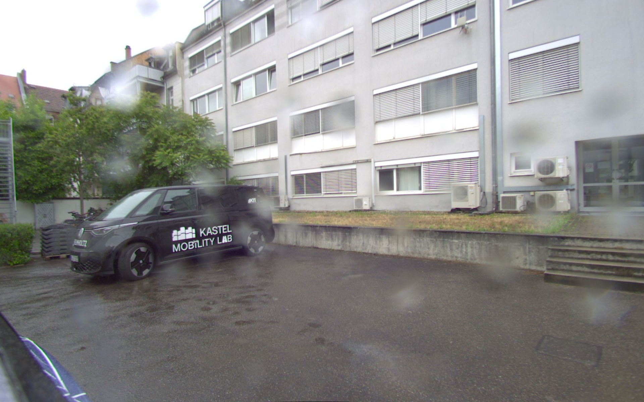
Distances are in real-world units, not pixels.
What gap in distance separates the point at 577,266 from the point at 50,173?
2411 centimetres

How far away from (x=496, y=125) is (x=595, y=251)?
7.05 m

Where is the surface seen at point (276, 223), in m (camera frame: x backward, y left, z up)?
(-10.88, 1.30, -0.75)

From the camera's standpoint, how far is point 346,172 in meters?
15.7

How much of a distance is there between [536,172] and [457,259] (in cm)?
597

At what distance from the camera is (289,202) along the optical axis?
59.5 ft

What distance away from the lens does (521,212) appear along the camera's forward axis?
10.5 meters

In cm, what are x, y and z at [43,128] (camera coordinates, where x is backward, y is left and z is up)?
(-1897, 1549, 393)

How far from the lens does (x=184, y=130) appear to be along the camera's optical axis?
19.0 meters

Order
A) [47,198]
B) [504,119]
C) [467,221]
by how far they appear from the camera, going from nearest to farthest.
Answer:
1. [467,221]
2. [504,119]
3. [47,198]

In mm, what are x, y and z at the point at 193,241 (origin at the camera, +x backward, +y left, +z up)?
(-7434, 2758, -897)

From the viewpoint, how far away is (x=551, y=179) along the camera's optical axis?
34.3 ft

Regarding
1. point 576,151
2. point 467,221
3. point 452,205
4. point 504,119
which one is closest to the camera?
point 467,221

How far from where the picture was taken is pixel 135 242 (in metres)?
6.71

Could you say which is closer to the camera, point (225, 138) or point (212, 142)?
point (212, 142)

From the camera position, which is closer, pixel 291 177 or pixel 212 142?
pixel 291 177

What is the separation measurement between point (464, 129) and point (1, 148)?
23.0m

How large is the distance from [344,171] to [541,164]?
786 centimetres

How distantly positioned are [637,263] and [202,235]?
7879 millimetres

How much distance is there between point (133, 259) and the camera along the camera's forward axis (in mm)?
6420

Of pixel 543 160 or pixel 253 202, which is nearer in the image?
pixel 253 202

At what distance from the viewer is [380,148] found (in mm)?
14394

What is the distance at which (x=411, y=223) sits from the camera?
28.6 feet
